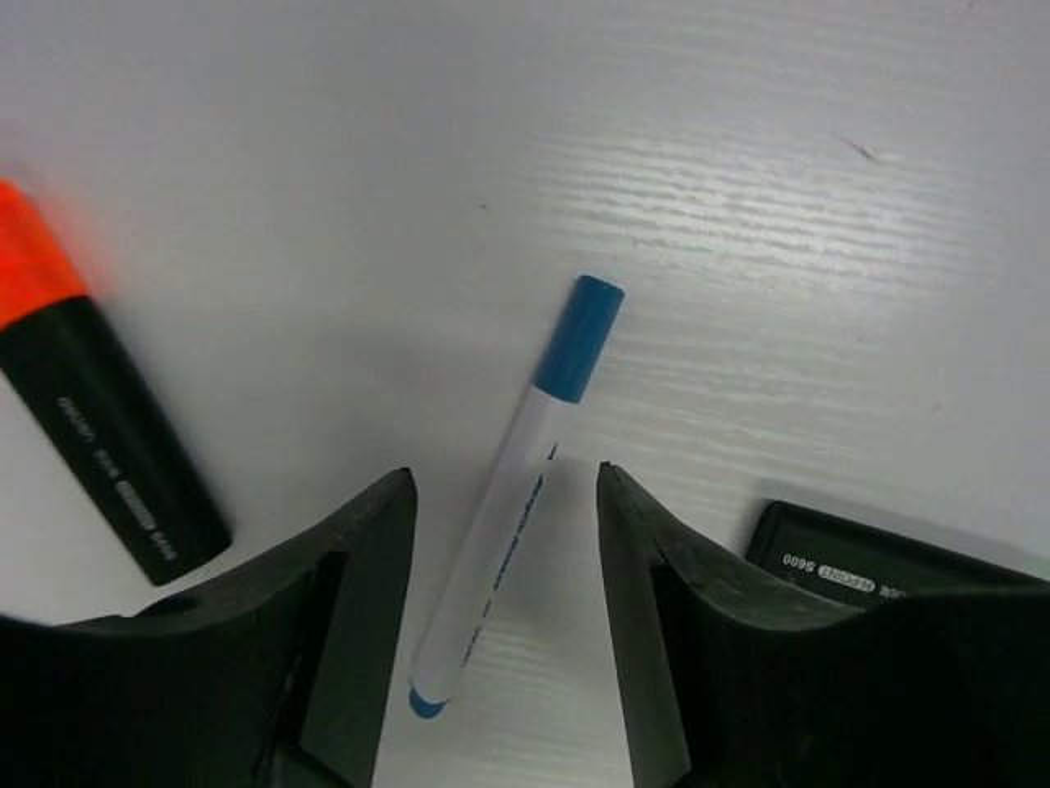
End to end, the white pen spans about 5.0 inches.
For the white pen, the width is 0.5 inches.
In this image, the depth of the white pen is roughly 6.4 inches.
